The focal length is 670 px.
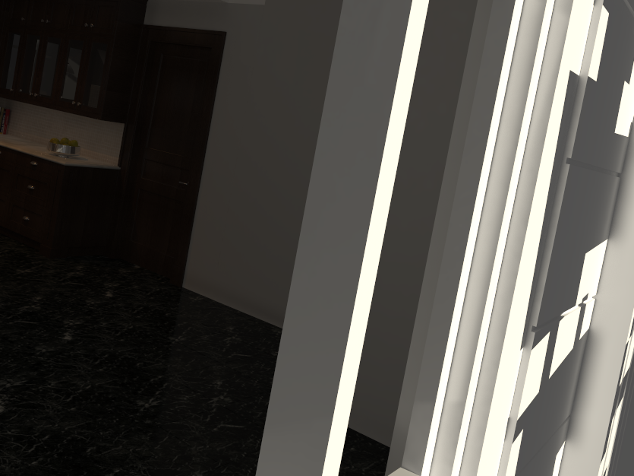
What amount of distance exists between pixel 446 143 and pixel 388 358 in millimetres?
1218

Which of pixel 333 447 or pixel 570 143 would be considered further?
pixel 570 143

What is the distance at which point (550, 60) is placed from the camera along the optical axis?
1.83 m

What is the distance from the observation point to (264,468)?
1410mm

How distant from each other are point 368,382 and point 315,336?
2596 mm

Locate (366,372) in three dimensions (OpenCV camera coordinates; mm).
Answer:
(278, 746, 3844)

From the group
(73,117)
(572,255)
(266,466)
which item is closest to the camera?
(266,466)

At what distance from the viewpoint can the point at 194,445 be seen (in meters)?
3.39

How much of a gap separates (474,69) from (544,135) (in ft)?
0.96

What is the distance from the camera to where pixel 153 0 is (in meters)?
6.40

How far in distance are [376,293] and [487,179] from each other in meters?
1.98

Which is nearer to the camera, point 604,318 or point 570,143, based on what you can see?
point 570,143

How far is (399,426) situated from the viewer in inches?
84.2

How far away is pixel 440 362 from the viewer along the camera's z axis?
6.28 ft

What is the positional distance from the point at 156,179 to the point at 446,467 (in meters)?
5.09

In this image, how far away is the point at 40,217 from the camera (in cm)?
646

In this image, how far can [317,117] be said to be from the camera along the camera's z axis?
527 cm

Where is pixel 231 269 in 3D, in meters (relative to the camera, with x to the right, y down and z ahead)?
(-0.73, 0.27, 5.83)

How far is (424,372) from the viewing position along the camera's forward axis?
6.37ft

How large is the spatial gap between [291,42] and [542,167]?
3893 millimetres

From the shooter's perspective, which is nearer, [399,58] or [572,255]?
[399,58]

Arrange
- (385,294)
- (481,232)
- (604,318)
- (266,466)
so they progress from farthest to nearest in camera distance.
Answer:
(385,294) > (604,318) > (481,232) > (266,466)

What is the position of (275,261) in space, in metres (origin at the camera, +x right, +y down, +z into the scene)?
(-0.34, 0.19, 5.55)
